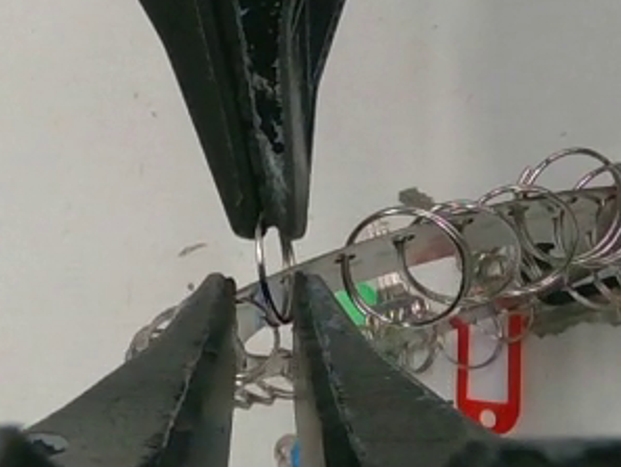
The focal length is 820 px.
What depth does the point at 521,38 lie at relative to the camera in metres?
0.29

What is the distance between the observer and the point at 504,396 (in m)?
0.28

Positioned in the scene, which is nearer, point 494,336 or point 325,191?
point 494,336

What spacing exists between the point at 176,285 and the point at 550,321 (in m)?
0.16

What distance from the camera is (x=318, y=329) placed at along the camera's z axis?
11.3 centimetres

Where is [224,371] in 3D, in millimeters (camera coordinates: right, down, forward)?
(-11, 18, 109)

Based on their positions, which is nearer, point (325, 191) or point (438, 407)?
point (438, 407)

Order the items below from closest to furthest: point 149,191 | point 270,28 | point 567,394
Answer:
point 270,28 → point 567,394 → point 149,191

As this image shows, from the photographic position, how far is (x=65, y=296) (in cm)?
39.7

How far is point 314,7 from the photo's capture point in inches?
5.85

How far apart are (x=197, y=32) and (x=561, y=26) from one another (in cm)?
20.5

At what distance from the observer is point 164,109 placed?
0.38 meters

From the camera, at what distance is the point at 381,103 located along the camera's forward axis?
32.1cm

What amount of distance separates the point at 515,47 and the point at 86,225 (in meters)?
0.22

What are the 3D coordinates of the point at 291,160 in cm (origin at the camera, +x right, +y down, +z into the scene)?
(-0.3, -1.2, 13.3)

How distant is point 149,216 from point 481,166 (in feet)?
0.52

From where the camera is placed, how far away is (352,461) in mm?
66

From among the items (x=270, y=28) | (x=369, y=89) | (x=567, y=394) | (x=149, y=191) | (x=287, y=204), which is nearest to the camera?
(x=270, y=28)

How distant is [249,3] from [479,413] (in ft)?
0.67

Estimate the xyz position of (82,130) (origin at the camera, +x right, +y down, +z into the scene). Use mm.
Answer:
(-115, -52, 406)

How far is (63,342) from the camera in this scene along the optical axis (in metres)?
0.39

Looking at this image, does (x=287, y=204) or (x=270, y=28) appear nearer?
(x=270, y=28)

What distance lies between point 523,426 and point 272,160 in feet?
0.59
